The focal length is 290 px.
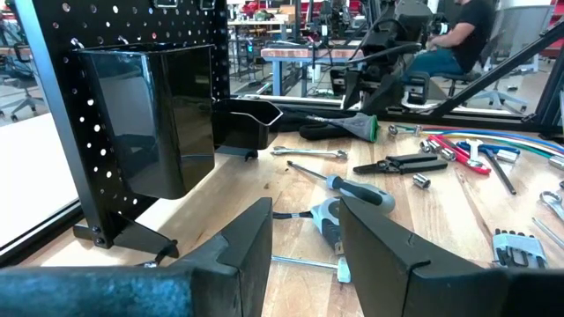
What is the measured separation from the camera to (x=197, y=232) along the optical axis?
1.108ft

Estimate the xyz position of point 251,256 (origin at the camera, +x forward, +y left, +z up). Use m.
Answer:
(0.066, 0.007, -0.022)

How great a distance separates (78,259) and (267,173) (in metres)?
0.267

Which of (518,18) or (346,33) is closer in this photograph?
(346,33)

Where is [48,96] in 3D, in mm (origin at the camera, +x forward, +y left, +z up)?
(221, 184, 51)

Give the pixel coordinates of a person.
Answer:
(458, 35)

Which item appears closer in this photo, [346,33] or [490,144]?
[490,144]

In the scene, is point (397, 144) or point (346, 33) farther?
point (346, 33)

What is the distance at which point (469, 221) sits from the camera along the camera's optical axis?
0.353 metres

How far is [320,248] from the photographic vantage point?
314 millimetres

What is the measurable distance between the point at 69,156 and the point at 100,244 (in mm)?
105

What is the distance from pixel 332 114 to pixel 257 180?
315mm

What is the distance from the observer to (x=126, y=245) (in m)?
0.308

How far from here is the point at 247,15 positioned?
5.578 metres

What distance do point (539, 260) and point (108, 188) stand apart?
431 mm

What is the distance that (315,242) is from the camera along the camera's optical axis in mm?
323

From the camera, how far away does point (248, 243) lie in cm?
6.8

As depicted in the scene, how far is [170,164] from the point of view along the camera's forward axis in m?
0.254
